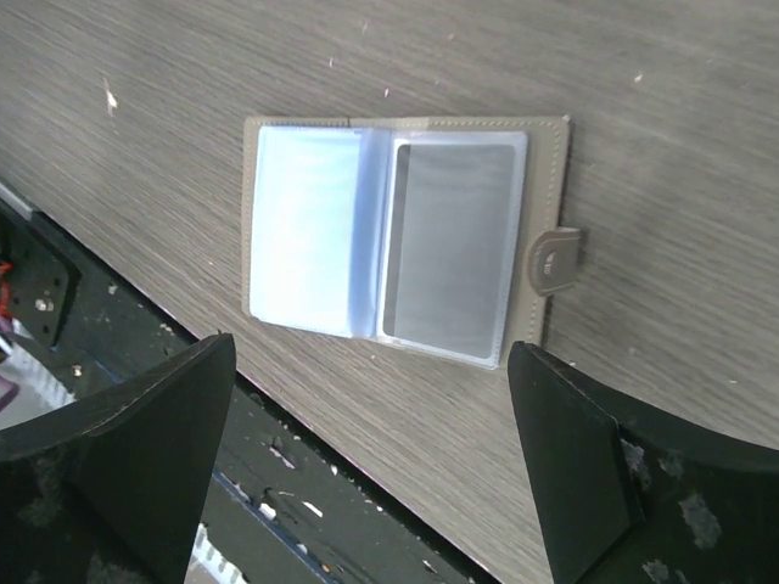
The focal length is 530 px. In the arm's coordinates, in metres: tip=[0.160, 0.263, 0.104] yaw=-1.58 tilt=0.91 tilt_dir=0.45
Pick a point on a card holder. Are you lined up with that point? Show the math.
Card holder: at (401, 209)
Spot straight below the gripper: (464, 319)
Error right in the image ≈ -0.031 m
Error up in the image ≈ 0.046 m
Image right, in the arm's axes = (cos(yaw), sin(yaw)) = (cos(-1.58), sin(-1.58)) = (-0.009, -1.000)
Image up, in the arm's axes = (-sin(yaw), cos(yaw)) = (1.000, -0.009)
Move = error right × image right + error up × image up = -0.031 × (-0.009, -1.000) + 0.046 × (1.000, -0.009) = (0.046, 0.031) m
Goal = tip + move = (0.160, 0.263) + (0.046, 0.031) = (0.206, 0.294) m
Length of the move = √(0.046² + 0.031²) = 0.055 m
Lined up (within 0.02 m)? 0.055 ≥ 0.02, so no
